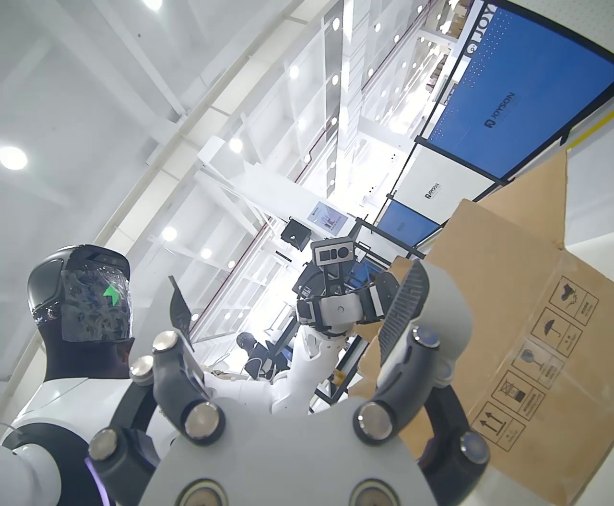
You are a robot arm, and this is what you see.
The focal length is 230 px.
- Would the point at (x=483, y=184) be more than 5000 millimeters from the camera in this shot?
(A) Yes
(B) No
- (B)
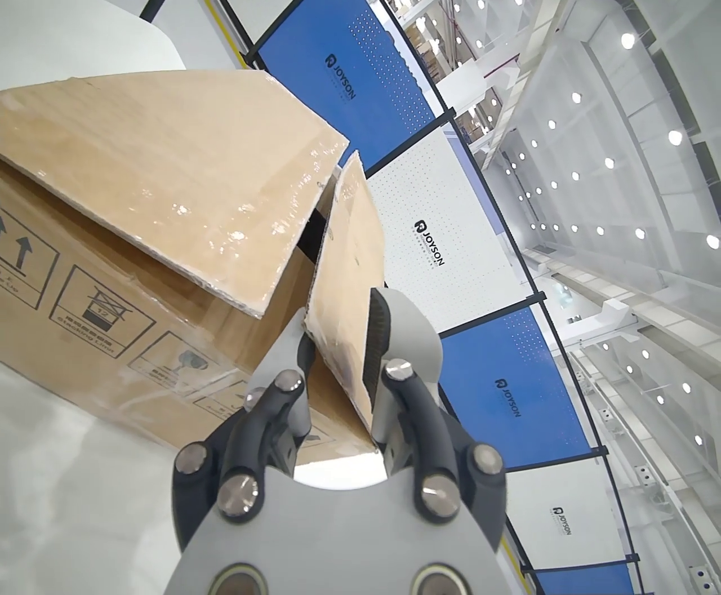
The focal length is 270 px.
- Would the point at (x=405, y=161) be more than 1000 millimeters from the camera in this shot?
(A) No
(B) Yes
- (B)
